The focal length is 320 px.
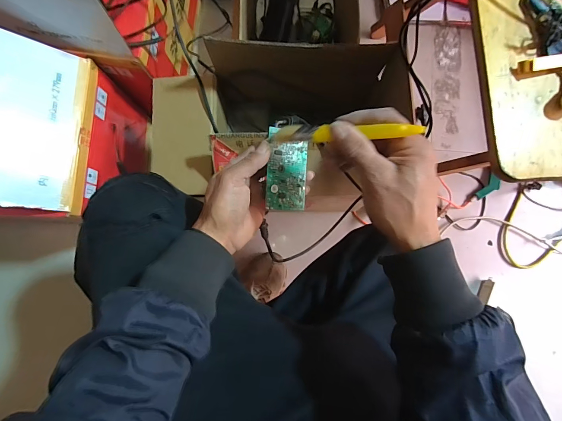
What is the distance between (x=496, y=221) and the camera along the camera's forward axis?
33.11 inches

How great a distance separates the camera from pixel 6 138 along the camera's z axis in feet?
1.74

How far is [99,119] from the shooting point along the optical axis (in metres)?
0.65

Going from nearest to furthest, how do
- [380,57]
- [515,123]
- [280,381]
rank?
[515,123] → [280,381] → [380,57]

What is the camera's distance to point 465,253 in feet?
2.77

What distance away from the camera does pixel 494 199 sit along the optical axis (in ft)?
2.78

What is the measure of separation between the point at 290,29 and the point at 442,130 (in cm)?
50.4

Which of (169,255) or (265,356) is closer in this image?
(169,255)

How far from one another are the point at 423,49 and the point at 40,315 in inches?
49.89

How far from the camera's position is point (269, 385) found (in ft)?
1.25

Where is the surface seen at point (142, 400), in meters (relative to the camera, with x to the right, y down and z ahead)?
(-0.113, 0.158, 0.275)

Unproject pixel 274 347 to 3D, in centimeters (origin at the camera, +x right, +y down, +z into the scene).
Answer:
(-0.6, 17.0, 39.6)

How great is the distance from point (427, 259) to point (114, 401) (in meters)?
0.28

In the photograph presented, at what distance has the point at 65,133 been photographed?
1.887 ft

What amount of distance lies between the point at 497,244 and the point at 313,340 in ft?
2.36

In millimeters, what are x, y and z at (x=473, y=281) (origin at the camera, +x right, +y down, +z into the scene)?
(536, 196, 841)

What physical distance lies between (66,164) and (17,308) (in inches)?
19.82

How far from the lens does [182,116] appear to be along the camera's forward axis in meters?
0.61

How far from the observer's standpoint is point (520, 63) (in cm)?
31.4

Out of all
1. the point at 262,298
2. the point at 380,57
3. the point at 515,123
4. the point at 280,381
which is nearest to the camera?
the point at 515,123

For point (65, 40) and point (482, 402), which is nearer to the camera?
point (482, 402)

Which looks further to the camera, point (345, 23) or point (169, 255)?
point (345, 23)

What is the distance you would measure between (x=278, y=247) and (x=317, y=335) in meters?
0.51
